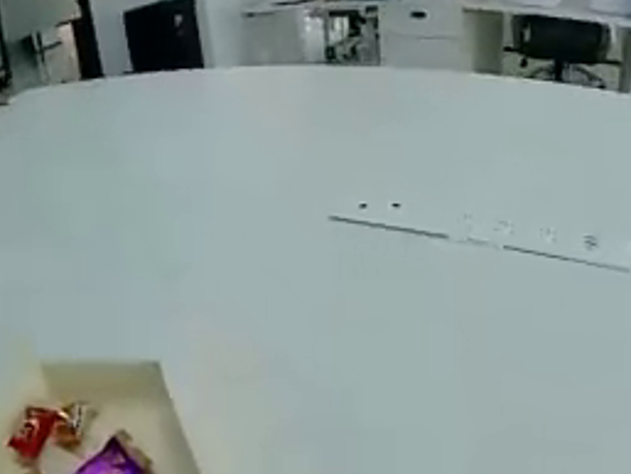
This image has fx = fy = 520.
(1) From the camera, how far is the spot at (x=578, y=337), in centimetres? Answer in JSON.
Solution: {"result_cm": 33.5}
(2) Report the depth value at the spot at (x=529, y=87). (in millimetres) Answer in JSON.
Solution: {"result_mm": 879}
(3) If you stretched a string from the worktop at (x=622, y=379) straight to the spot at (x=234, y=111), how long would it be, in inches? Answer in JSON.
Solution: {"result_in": 30.2}
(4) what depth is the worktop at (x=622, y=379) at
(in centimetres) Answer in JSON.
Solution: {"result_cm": 29.3}
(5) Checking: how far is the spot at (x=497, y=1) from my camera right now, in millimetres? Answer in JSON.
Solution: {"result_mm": 2117}
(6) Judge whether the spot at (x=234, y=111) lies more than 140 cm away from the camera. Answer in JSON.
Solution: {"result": false}
